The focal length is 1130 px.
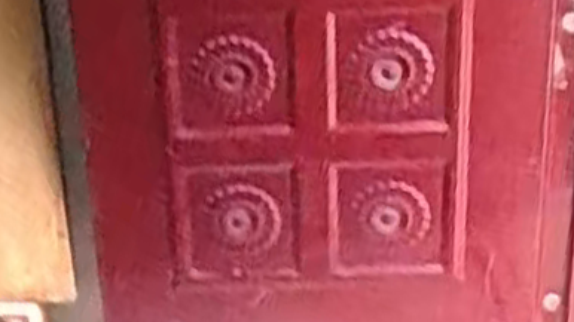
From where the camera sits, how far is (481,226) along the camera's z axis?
198.7cm

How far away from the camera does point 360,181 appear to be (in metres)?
1.879

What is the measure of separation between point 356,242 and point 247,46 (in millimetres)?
430

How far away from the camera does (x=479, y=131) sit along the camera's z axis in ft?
6.051

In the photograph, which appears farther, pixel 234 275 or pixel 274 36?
pixel 234 275

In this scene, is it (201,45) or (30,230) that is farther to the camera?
(30,230)

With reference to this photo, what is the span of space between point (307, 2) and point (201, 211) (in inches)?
16.16

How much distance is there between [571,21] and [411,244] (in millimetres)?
498

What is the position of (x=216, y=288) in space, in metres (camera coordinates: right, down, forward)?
(-0.116, 0.211, 1.860)

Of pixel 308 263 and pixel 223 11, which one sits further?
pixel 308 263

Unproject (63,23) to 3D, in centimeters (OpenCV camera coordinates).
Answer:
(-32.8, -20.3, 165.1)

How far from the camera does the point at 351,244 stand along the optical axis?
6.202ft

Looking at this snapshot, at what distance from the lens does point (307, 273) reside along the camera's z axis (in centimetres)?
188.4

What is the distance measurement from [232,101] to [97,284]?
0.400 metres

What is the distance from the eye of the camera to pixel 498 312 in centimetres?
210.5

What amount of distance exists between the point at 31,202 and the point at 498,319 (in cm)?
88.7

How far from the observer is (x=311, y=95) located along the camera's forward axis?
169.3 centimetres

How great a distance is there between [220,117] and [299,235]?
0.244 meters

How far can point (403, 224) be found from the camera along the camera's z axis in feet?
6.276

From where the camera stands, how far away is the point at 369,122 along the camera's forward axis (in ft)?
5.767

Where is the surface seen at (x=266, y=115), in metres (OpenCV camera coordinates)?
(-0.030, -0.070, 1.713)
